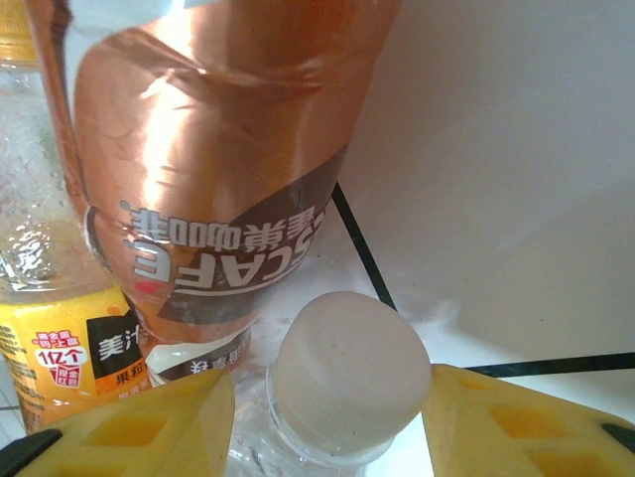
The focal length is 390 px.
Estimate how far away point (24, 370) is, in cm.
13.0
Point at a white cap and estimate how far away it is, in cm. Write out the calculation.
Pixel: (351, 372)
Edge pixels: (292, 429), (403, 318)
Apparent span = √((403 - 292)² + (429 - 318)²) = 157 px
Real span ≈ 3.7 cm
Distance = focal length × real span / apparent span = 390 × 3.7 / 157 = 9.2 cm
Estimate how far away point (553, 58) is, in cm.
7.3
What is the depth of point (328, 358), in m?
0.086
